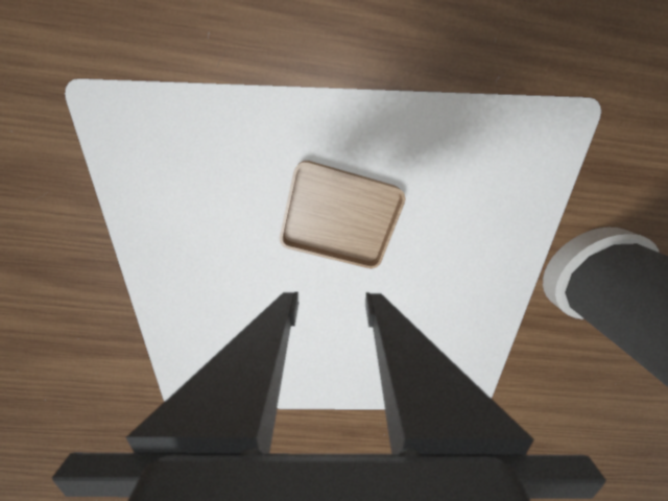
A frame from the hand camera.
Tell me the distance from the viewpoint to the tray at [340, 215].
About 245 millimeters.
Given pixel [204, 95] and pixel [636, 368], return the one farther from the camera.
Pixel [636, 368].
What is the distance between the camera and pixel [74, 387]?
About 334 millimeters.
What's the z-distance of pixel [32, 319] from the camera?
About 292 millimeters.
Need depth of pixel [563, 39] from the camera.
About 197 millimeters.
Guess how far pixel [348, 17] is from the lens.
About 190 millimeters.
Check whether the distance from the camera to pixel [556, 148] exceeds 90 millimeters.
Yes.
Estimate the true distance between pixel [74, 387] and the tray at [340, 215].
About 377 millimeters.
